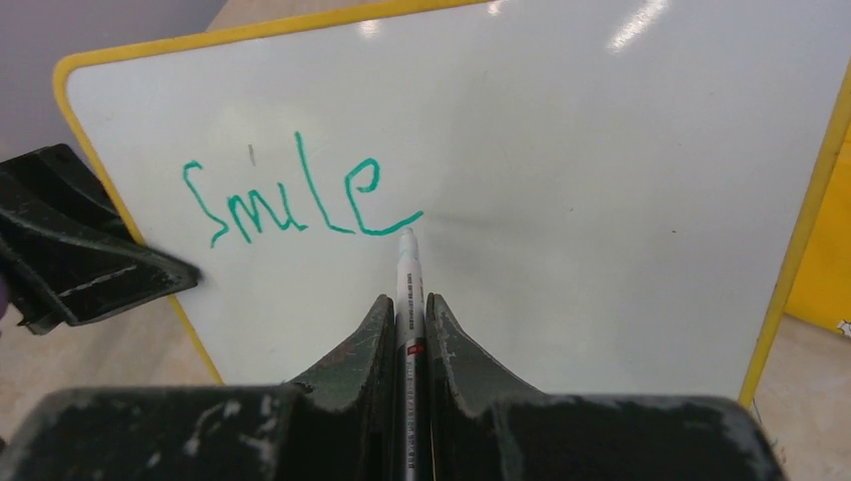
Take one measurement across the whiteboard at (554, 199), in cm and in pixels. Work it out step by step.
Real size ≈ 34.7 cm
Opposite edges: (113, 199), (819, 199)
Size in the image = 819 - 113 = 706 px
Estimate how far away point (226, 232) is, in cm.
24.8
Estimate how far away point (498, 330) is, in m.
0.24
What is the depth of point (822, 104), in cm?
15.0
